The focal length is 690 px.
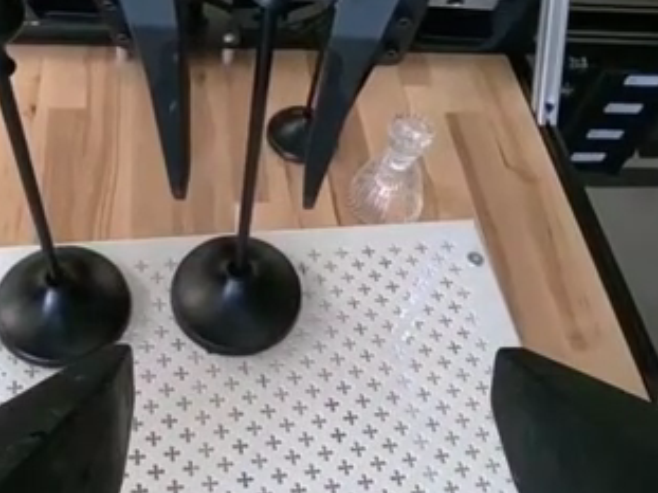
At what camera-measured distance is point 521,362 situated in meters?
0.100

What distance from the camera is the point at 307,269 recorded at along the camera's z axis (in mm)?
388

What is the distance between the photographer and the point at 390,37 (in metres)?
0.253

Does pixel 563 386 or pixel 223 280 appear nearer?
pixel 563 386

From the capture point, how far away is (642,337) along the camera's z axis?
598mm

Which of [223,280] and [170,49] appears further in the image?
[223,280]

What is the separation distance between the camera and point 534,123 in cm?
72.8

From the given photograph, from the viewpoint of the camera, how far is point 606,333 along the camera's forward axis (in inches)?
23.35

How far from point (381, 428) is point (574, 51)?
605 mm

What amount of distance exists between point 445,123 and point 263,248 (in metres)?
0.387

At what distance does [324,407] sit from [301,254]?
0.302 ft

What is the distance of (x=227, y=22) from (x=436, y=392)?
0.474m

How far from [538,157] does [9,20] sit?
59.1 cm

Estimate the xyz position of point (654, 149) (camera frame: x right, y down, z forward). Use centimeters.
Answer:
(94.4, -28.2, 211.8)

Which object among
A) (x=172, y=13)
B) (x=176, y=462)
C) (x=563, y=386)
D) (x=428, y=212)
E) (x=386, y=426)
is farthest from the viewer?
(x=428, y=212)

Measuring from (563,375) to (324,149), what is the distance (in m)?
0.154

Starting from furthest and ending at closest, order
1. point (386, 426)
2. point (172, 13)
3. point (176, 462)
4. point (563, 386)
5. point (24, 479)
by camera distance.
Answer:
1. point (386, 426)
2. point (176, 462)
3. point (172, 13)
4. point (563, 386)
5. point (24, 479)

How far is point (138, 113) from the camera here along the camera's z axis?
63.8 centimetres

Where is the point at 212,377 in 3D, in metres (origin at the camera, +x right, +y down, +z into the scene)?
(-0.059, 0.066, 0.339)

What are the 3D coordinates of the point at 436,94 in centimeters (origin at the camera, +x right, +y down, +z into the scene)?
(10.9, -15.7, 72.9)

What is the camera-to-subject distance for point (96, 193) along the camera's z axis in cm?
57.7

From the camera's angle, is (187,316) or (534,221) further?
(534,221)

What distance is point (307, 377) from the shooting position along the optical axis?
34.9 centimetres
